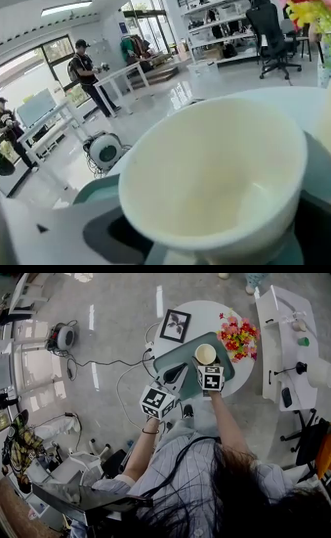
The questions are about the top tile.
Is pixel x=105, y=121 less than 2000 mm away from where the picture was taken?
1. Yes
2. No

2

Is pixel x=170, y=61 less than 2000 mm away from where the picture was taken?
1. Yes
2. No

2

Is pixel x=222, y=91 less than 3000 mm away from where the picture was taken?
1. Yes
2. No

1

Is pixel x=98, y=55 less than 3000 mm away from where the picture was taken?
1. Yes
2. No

2

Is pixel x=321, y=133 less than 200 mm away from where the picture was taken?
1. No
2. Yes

2

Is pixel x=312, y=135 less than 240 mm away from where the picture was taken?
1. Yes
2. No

1

